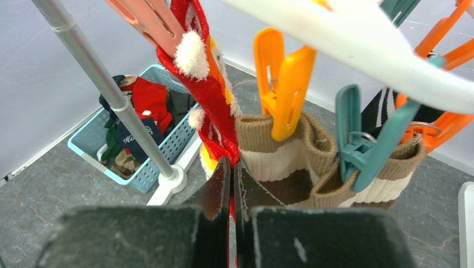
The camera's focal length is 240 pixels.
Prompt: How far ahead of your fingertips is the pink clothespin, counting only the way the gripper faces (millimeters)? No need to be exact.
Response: 10 millimeters

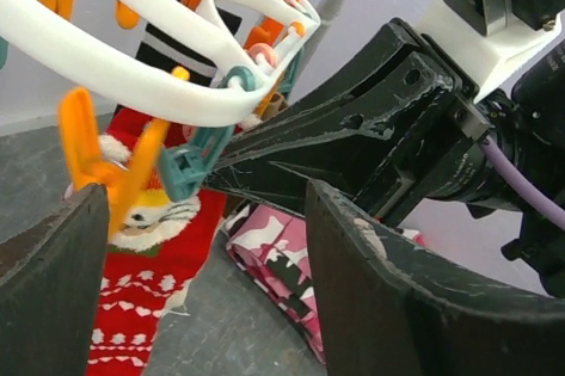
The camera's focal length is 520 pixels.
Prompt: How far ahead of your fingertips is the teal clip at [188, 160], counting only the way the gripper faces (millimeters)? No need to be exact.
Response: 44 millimeters

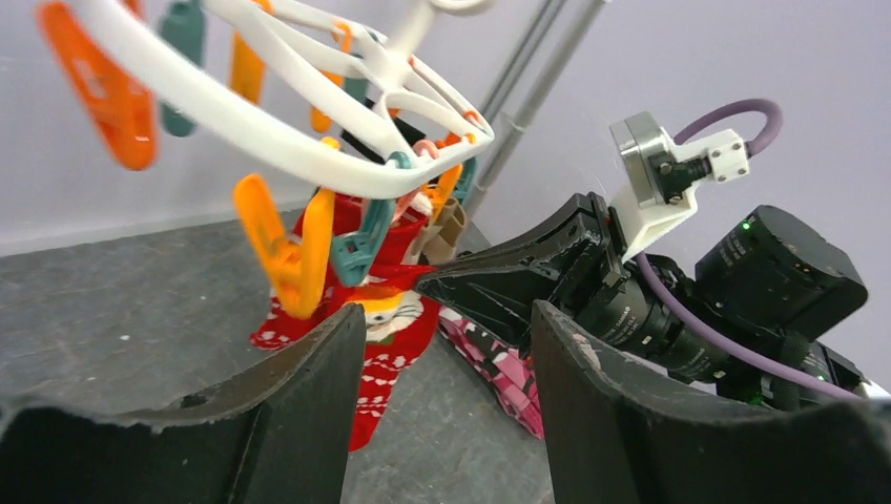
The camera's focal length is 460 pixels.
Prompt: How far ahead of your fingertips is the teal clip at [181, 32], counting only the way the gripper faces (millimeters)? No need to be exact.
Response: 129 millimeters

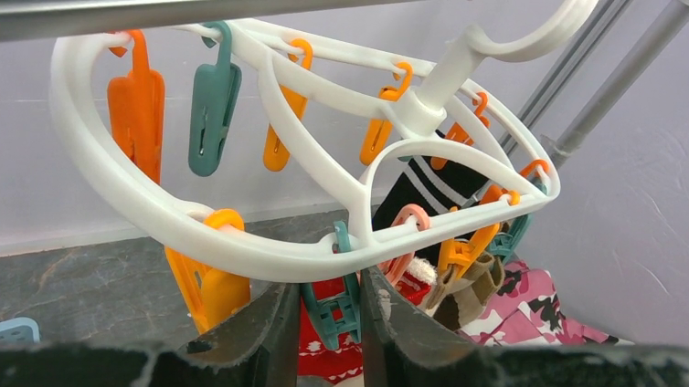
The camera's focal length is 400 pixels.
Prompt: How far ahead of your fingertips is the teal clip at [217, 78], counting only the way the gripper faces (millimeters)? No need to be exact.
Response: 80 millimeters

